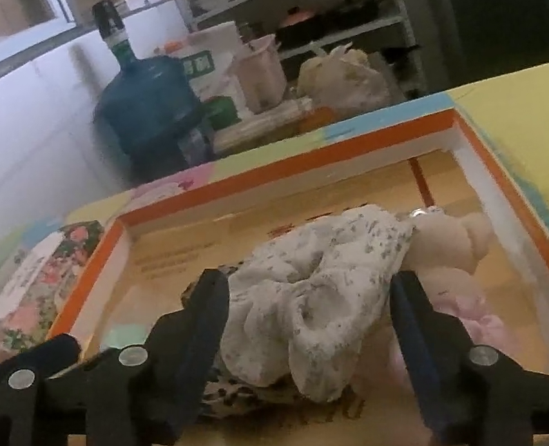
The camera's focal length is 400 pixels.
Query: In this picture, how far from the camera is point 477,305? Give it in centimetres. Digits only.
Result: 13.5
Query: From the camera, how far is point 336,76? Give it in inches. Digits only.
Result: 39.1
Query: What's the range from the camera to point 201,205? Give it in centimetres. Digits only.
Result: 32.6
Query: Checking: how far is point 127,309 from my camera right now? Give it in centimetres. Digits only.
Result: 28.4
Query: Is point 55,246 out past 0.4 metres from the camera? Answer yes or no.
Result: no
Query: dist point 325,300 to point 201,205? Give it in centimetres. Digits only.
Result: 21.3
